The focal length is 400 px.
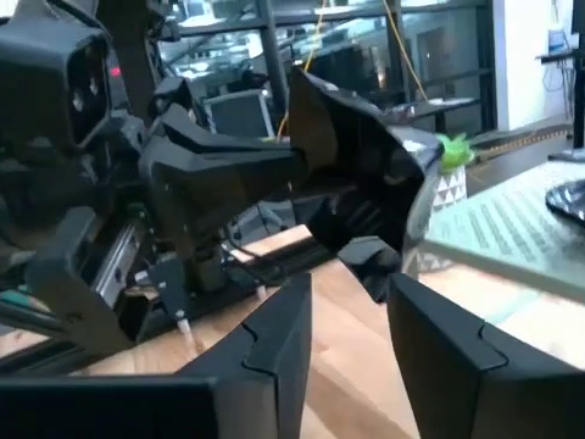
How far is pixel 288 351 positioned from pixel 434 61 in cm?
459.7

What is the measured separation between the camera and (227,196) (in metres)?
0.208

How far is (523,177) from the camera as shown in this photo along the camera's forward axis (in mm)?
369

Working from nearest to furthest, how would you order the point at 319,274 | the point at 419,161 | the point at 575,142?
the point at 419,161 < the point at 319,274 < the point at 575,142

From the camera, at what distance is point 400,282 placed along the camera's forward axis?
9.7cm

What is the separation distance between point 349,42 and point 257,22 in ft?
2.859

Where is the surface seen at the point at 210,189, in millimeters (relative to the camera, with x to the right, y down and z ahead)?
(-42, -15, 204)

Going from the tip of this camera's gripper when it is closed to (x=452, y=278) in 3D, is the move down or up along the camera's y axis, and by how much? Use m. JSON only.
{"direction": "down", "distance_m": 0.055}

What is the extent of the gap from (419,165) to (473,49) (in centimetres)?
478.3

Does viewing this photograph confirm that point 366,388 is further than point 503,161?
No

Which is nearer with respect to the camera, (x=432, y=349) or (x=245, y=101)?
(x=432, y=349)

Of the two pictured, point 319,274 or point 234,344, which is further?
point 319,274

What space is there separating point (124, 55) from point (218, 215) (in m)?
0.313

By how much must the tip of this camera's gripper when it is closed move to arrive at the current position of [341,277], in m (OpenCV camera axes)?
(0.052, 0.061, 0.434)

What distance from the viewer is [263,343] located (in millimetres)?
67

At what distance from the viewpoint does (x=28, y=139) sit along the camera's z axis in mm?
187

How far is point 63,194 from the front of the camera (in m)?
0.197

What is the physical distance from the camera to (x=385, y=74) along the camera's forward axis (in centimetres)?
379.7

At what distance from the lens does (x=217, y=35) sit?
11.033ft

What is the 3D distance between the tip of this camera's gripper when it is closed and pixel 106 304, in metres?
0.092

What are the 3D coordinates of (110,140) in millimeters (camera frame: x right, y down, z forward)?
(-89, -39, 198)

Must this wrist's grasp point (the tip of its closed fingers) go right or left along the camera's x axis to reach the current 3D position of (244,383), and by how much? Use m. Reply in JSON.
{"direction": "left", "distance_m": 0.022}

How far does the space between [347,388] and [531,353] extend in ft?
1.028

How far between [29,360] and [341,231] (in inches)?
17.83

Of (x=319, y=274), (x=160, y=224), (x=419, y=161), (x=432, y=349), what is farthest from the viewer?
(x=319, y=274)

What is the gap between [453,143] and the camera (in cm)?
48.2

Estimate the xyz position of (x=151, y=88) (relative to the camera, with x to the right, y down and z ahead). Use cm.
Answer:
(-15.5, -14.5, 44.5)
